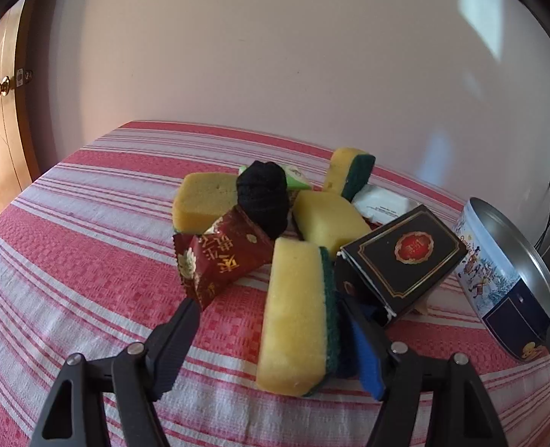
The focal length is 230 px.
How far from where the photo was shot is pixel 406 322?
0.146 m

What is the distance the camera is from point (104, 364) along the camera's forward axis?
0.055 m

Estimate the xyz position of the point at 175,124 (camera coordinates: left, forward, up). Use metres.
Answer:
(0.197, 0.408, 0.203)

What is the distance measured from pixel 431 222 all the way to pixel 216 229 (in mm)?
154

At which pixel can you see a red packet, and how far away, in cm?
(221,263), 13.3 cm

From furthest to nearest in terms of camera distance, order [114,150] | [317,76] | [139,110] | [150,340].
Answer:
[139,110] > [317,76] > [114,150] > [150,340]

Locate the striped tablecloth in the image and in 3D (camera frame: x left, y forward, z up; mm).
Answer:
(85,247), at (155, 143, -16)

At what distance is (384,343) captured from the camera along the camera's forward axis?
0.235 feet

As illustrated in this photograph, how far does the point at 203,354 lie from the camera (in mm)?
108

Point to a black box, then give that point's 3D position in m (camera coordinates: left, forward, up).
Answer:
(403,255), at (-0.081, 0.130, -0.019)

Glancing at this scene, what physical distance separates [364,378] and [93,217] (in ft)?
0.783

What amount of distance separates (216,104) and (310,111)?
0.594 feet

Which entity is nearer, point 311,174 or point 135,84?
point 311,174

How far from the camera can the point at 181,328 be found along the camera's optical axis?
8.1cm

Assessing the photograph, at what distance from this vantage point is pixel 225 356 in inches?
4.36

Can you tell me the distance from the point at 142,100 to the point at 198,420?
0.544m

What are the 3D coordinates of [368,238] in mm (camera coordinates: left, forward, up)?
(-60, 141, -9)

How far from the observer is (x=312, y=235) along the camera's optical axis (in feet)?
0.554

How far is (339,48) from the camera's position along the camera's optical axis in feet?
1.026

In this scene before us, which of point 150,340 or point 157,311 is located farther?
point 157,311
